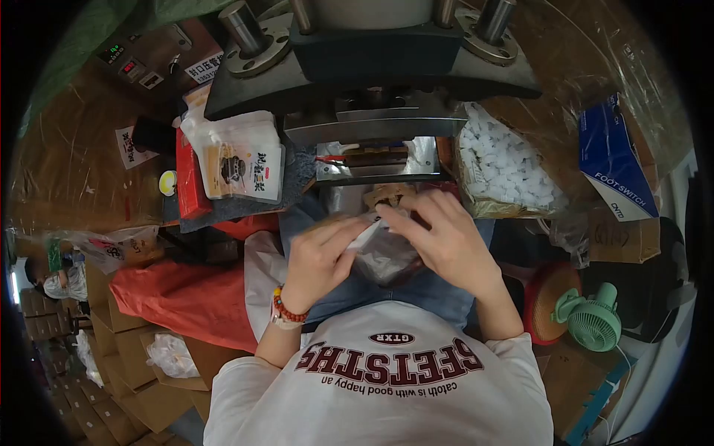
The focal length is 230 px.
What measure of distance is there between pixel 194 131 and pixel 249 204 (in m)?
0.20

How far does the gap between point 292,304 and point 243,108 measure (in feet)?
0.76

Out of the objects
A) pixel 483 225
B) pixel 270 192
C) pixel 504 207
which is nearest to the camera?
pixel 504 207

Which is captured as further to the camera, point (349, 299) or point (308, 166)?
point (349, 299)

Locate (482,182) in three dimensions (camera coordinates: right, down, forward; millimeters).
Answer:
(218, -81, 342)

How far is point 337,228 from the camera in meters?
0.26

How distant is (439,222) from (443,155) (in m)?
0.23

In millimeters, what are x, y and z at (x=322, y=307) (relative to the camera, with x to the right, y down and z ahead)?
(-76, 179, 506)

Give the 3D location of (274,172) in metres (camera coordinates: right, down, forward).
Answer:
(-0.142, -0.103, 0.381)

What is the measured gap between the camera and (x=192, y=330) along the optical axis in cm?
45.2

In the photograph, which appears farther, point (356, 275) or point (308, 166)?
point (356, 275)

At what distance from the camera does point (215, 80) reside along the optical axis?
12.6 cm

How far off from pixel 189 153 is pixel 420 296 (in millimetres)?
612

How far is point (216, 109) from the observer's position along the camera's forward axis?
126mm

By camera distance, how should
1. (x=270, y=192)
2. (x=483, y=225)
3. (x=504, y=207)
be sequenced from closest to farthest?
(x=504, y=207) < (x=270, y=192) < (x=483, y=225)

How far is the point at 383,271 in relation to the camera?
1.827 ft

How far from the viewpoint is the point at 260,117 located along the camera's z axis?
0.34m

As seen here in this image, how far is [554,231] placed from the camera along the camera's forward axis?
0.37m

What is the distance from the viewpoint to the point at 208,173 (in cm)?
36.6

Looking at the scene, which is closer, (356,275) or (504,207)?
(504,207)

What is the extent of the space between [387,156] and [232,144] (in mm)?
284

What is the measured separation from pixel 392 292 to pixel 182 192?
1.726 feet

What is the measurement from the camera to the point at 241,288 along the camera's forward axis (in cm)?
81.8
